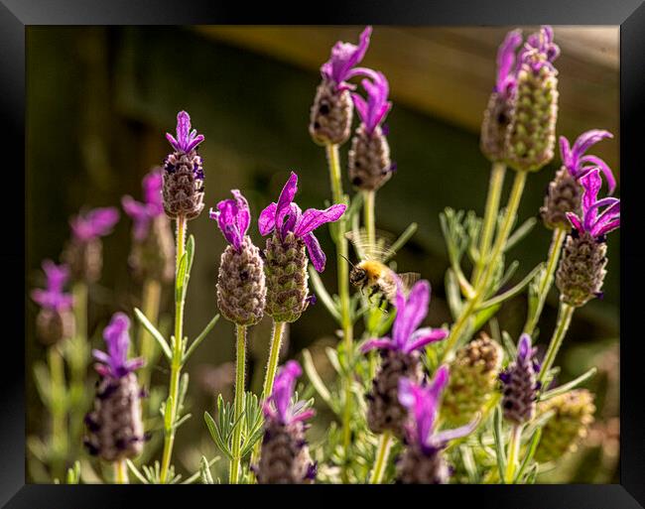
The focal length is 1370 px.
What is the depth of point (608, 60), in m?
0.575
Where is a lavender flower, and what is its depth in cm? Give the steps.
Location: (399, 358)
Edges: (379, 432), (421, 281)
Apparent span = √((421 - 379)² + (432 - 281)²) = 157 px
Real span ≈ 4.1 cm
Depth = focal length · real span / apparent span = 1370 · 4.1 / 157 = 35.8 cm
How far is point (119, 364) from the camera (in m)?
0.395
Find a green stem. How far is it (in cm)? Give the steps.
Location: (341, 291)
Edges: (335, 145), (344, 469)
Apparent span = √((344 - 335)² + (469 - 145)²) = 324 px
Real span ≈ 10.6 cm
Depth = focal length · real span / apparent span = 1370 · 10.6 / 324 = 44.8 cm
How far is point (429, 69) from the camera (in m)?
0.609
